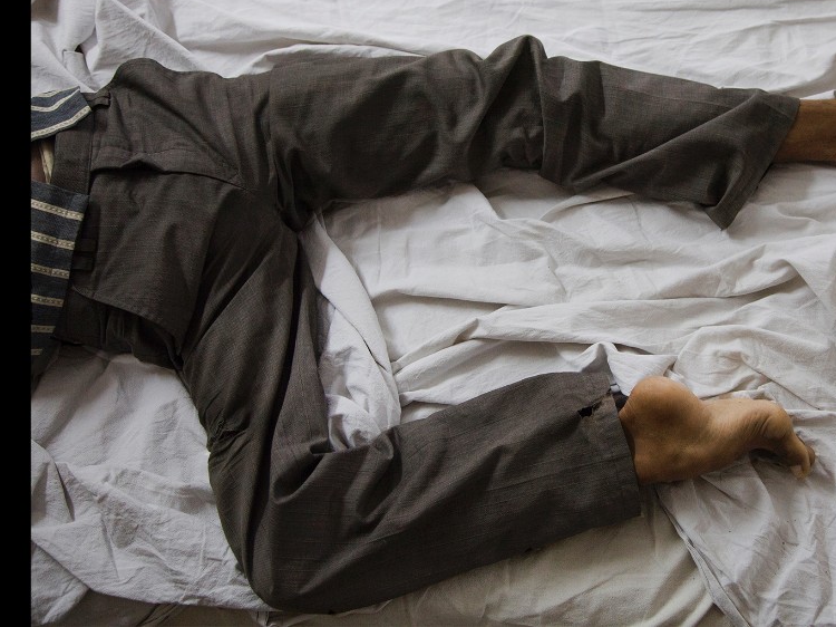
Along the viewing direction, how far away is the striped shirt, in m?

1.49 metres

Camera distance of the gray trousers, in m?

1.57 metres

